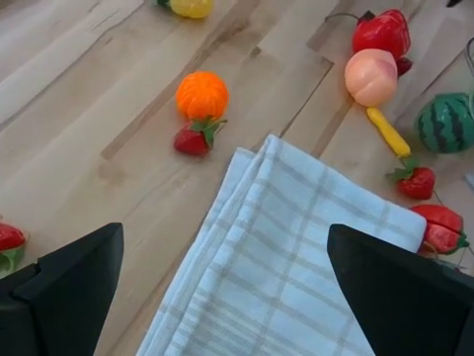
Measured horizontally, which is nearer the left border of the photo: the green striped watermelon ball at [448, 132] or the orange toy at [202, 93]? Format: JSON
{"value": "the orange toy"}
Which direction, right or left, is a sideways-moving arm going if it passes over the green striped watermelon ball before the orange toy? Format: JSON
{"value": "left"}
